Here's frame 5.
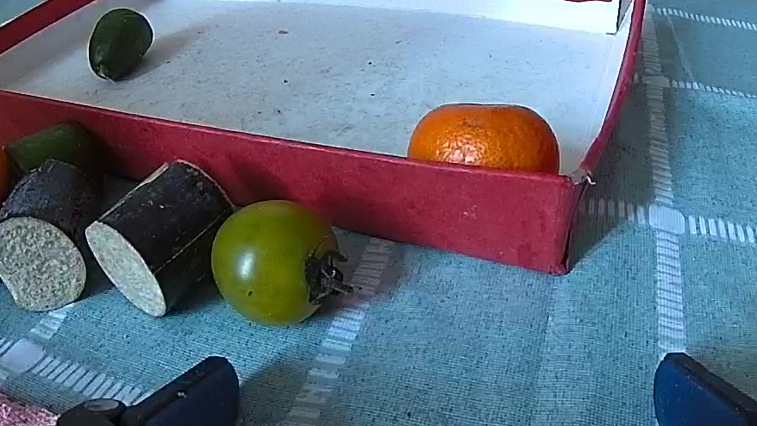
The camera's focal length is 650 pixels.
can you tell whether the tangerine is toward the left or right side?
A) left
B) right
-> B
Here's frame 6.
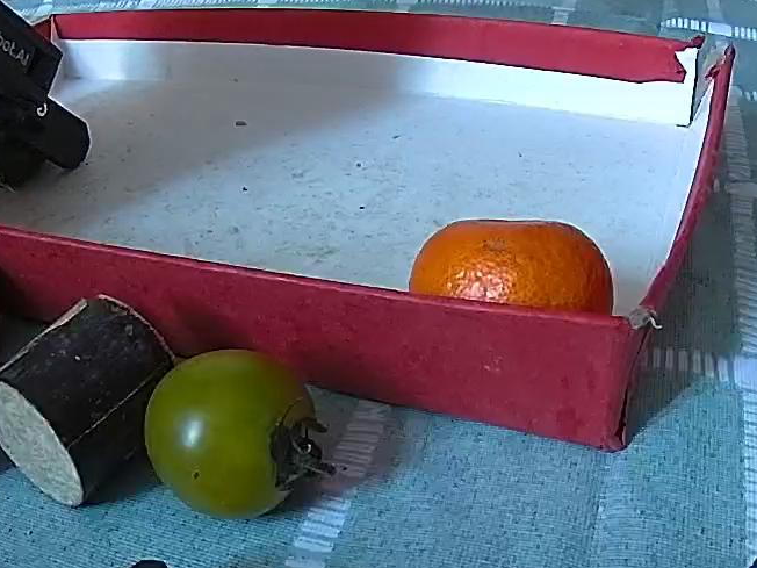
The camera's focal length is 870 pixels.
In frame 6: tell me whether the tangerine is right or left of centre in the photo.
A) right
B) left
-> A
